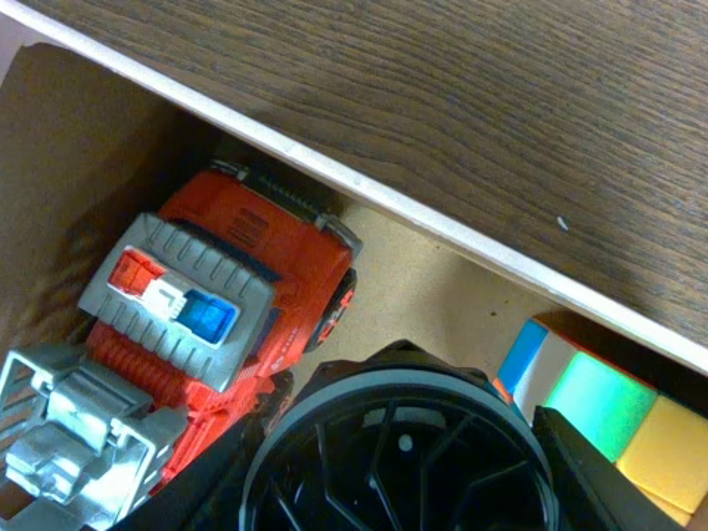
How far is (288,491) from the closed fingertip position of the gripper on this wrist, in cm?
2.2

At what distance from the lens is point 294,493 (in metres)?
0.079

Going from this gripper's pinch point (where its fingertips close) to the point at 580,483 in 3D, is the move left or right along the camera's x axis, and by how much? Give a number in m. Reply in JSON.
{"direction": "right", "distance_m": 0.027}

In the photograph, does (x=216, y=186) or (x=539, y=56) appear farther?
(x=539, y=56)

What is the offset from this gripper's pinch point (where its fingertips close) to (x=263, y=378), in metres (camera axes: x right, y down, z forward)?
(-0.032, -0.002, 0.046)

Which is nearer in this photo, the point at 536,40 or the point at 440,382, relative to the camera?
the point at 440,382

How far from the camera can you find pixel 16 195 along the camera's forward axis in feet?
0.348

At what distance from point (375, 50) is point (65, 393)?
145 mm

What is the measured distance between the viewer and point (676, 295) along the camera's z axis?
16.7cm

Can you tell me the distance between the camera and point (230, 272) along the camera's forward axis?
11.4cm

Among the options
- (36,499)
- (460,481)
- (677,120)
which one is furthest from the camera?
(677,120)

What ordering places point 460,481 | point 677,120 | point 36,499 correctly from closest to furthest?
1. point 460,481
2. point 36,499
3. point 677,120

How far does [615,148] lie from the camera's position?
16.7cm

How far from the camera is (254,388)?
140 millimetres

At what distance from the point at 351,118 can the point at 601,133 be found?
91mm

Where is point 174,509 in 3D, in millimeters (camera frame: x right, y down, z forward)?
(-23, 31, 62)

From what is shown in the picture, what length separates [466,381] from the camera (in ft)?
0.266

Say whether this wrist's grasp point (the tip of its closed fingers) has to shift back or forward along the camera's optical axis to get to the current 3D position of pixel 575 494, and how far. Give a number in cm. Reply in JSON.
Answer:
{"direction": "back", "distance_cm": 2.7}

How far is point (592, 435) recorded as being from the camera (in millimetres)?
123

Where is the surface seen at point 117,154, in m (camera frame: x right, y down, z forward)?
(-0.061, -0.029, 0.127)

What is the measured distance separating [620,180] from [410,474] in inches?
5.54

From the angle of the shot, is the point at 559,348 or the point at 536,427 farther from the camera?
the point at 559,348

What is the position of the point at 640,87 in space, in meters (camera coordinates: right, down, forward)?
(0.103, -0.064, 0.165)

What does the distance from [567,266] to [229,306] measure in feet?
0.402

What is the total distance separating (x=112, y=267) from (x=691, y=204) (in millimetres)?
186

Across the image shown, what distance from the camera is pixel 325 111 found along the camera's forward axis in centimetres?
17.8

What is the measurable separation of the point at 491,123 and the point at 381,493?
13.7cm
